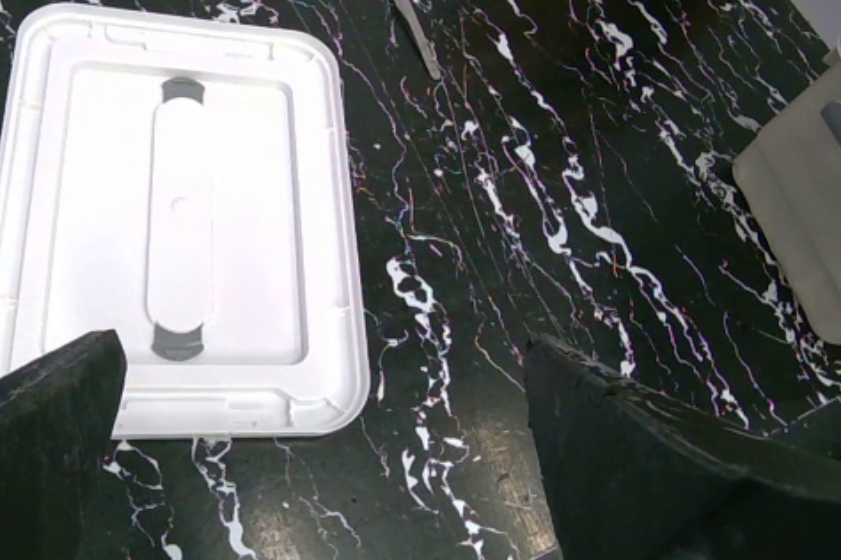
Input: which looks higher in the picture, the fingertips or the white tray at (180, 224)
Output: The white tray at (180, 224).
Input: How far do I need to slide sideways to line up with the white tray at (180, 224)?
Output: Left: 9.1 centimeters.
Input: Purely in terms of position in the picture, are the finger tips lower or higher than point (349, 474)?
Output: Higher.
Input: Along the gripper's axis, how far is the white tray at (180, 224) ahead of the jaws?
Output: Around 21.4 centimeters.
